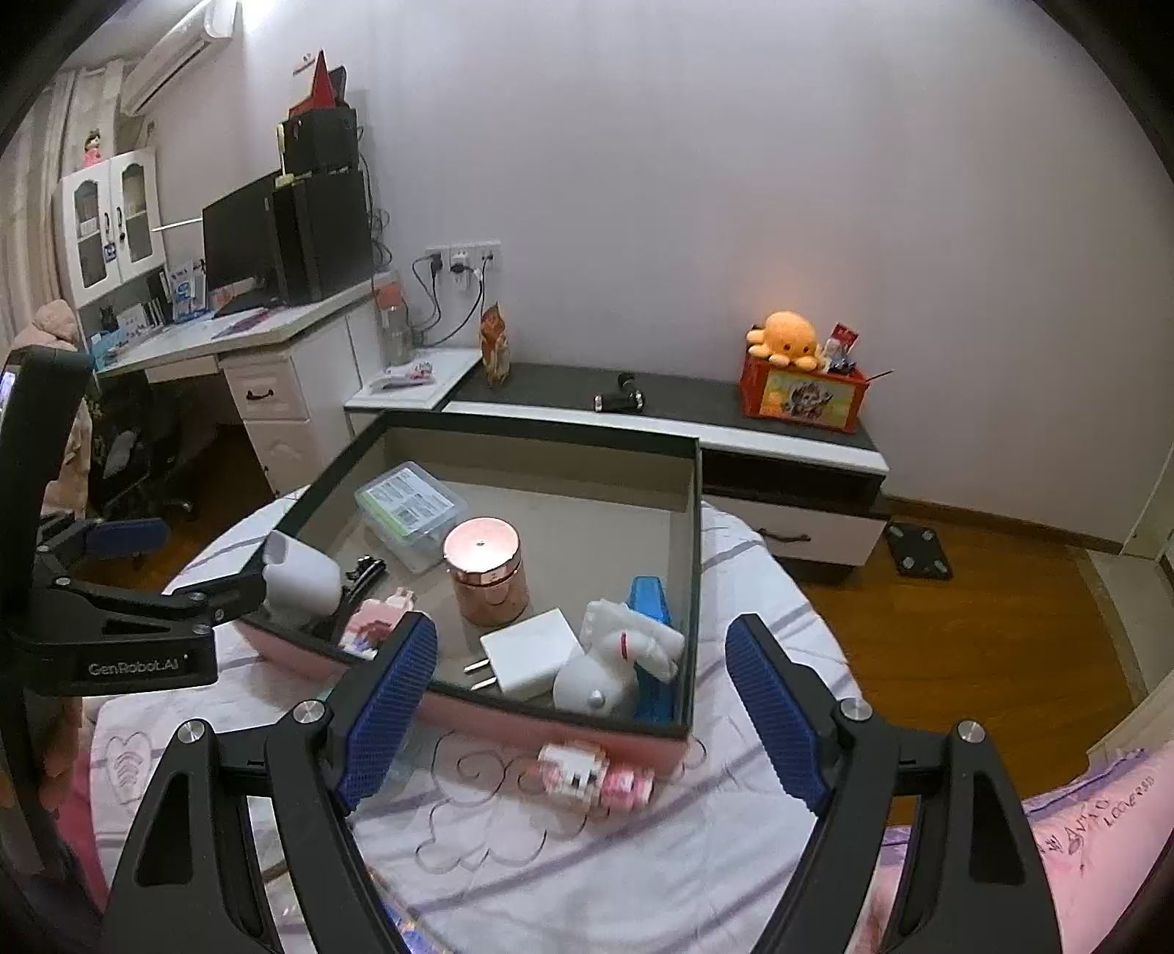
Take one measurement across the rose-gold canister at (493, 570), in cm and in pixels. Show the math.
True span ≈ 4.1 cm
Opposite edges: (451, 578), (523, 565)
Span in pixels = sqrt((523 - 451)^2 + (578 - 565)^2) = 73 px
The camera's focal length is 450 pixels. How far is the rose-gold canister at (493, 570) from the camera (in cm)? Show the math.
Depth = focal length * true span / span in pixels = 450 * 4.1 / 73 = 25.3 cm
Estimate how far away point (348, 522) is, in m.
0.34
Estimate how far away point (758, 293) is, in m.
1.10
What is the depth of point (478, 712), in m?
0.19
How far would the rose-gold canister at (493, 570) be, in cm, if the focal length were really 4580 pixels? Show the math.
Depth = focal length * true span / span in pixels = 4580 * 4.1 / 73 = 257.2 cm
